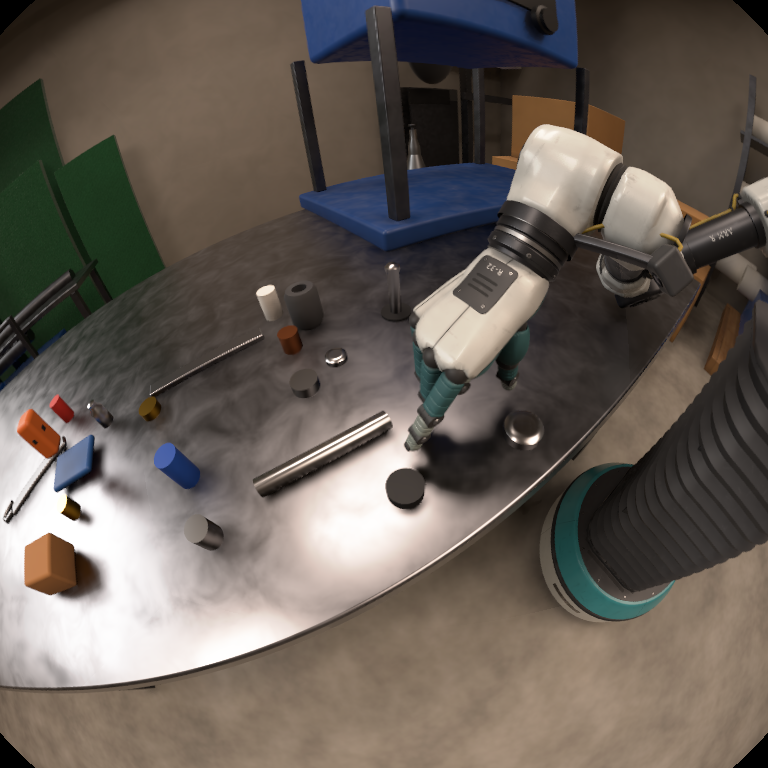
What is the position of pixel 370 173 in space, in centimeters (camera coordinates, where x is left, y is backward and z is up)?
(14.8, -289.0, 230.6)

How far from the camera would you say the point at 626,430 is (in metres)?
1.153

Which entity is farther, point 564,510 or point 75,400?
point 564,510

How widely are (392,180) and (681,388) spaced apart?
1927 millimetres

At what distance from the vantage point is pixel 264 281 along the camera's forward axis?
1.840 feet

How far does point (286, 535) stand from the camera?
9.70 inches

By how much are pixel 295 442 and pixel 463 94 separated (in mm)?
3316

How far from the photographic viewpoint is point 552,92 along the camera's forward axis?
7.093ft

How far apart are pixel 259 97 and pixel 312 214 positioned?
2.444m

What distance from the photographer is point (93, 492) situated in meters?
0.275

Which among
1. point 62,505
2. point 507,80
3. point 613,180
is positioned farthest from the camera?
point 507,80

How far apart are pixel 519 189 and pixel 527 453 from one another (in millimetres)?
232

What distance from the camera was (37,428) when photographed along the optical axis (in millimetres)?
224

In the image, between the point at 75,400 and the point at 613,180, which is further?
the point at 75,400

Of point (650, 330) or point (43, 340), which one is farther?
point (43, 340)

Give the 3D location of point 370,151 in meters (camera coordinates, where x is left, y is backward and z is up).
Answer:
(0.145, -2.707, 2.490)

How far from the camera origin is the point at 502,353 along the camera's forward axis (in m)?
0.224

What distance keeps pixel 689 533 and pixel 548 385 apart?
50.6 centimetres

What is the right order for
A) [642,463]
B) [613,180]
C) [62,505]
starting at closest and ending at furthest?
[613,180] < [62,505] < [642,463]

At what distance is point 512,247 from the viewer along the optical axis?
0.604 feet

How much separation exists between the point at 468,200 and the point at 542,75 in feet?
12.951

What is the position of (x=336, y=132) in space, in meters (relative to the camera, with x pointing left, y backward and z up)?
(0.475, -2.398, 2.516)

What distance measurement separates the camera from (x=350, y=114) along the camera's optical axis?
2315 mm
